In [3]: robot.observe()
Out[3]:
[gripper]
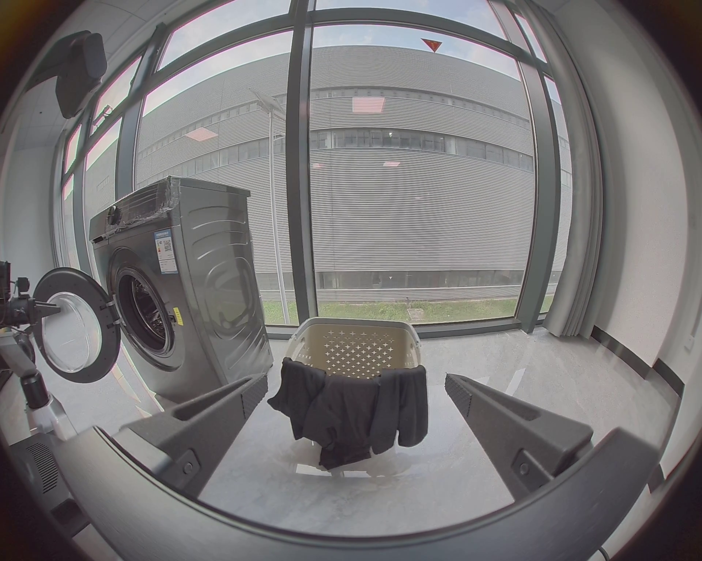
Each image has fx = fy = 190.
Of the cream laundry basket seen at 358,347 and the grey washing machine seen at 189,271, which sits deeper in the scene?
the cream laundry basket
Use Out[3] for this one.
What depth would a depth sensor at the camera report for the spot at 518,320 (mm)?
1101 mm
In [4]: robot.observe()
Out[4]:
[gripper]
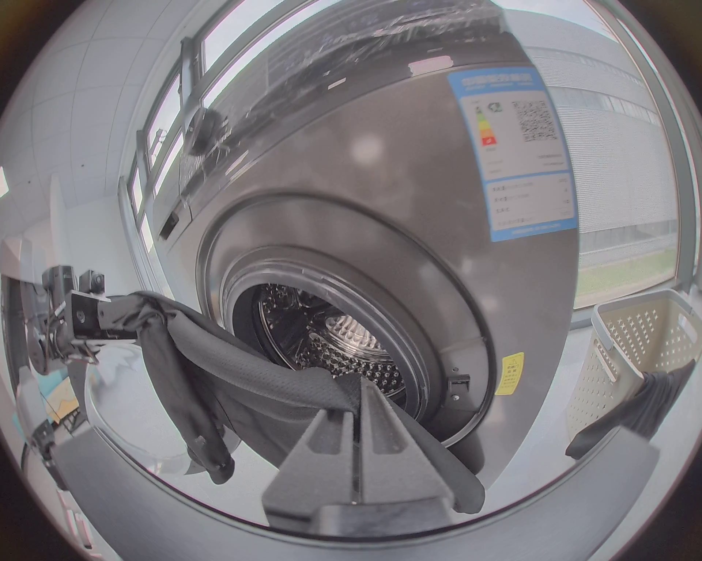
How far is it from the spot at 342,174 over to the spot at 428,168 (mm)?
58 mm
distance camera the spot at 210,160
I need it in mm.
151 mm
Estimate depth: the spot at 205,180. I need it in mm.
168 mm
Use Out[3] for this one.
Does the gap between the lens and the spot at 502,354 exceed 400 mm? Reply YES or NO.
YES
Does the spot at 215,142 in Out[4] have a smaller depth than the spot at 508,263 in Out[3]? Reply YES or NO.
YES
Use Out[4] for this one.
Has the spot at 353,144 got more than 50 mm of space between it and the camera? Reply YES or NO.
YES
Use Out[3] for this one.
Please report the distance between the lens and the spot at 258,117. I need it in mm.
769 mm
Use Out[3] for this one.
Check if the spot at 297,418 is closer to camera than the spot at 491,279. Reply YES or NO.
YES
